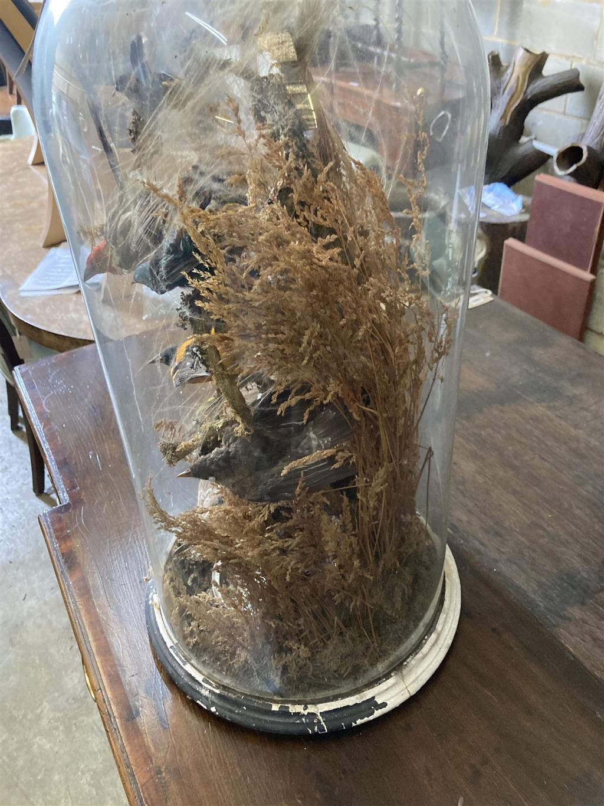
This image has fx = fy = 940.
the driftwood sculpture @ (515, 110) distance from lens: 2497 millimeters
